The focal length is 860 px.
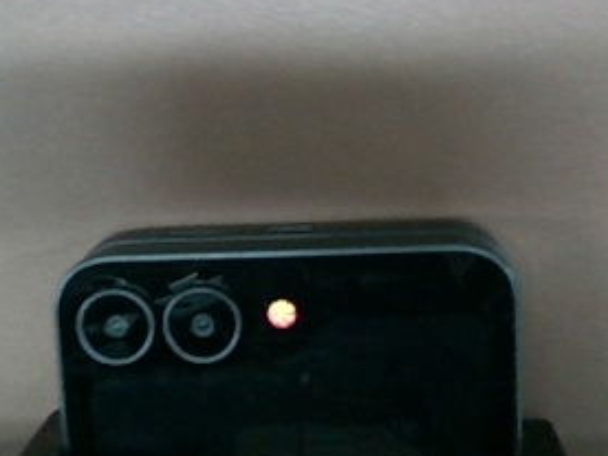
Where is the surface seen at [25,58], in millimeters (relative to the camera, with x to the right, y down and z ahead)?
(-45, -28, 139)

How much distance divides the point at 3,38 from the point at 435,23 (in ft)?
0.23

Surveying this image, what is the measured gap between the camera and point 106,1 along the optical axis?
0.14m

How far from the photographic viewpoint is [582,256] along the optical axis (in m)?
0.14

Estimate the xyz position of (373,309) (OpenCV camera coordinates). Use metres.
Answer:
(0.011, 0.012, 0.134)

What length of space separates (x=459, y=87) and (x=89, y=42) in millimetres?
61

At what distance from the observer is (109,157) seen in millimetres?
143

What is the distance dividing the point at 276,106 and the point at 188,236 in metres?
0.03

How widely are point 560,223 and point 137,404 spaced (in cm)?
7.5

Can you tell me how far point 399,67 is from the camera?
0.452 feet

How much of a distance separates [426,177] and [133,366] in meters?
0.06

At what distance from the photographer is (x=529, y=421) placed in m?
0.15

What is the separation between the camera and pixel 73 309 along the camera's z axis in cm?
13.6

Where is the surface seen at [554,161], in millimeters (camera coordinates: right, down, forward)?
(42, -11, 140)

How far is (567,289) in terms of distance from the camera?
5.76 inches

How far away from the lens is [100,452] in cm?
14.2

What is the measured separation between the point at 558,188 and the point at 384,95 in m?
0.03

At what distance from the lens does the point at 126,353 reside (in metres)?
0.14
